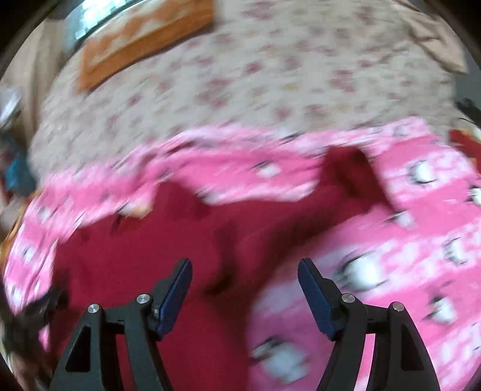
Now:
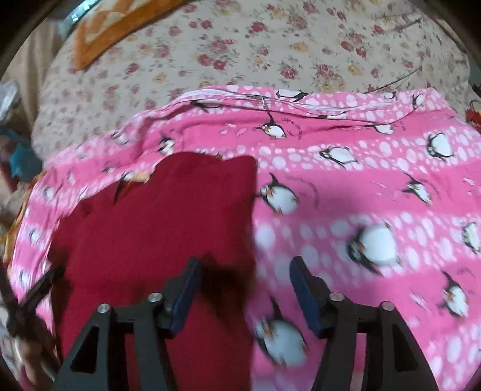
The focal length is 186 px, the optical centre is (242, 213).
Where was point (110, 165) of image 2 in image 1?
[109, 193]
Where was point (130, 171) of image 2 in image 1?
[127, 202]
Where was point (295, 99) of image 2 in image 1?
[285, 141]
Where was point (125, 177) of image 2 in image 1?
[123, 208]
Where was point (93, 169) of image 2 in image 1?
[91, 195]
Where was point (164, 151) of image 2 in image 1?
hidden
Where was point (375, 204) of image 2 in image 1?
[360, 235]
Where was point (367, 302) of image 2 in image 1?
hidden
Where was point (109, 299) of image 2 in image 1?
hidden
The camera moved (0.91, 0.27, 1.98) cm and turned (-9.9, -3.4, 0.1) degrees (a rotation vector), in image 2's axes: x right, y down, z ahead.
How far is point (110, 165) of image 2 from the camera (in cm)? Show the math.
In image 1: (109, 193)
Lens distortion: too large to triangulate
Depth ~ 34.1 cm
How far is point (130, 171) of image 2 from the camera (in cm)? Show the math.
In image 1: (127, 202)
Lens distortion: too large to triangulate
Depth ~ 31.6 cm
